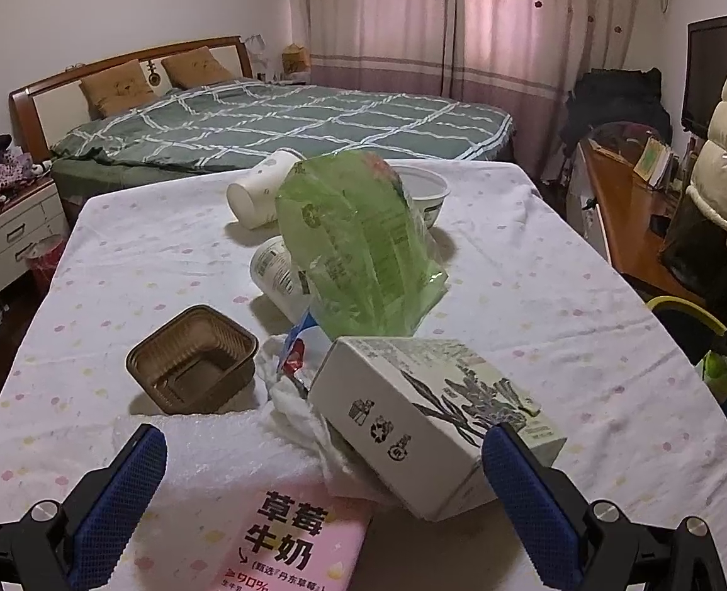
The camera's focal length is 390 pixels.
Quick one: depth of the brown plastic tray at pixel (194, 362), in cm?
24.1 cm

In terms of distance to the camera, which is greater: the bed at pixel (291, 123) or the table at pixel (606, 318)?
the bed

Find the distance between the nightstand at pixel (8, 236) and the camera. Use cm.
122.1 cm

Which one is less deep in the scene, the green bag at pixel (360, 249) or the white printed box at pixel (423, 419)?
the white printed box

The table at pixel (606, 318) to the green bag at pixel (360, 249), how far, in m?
0.241 m

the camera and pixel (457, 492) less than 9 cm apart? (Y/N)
N

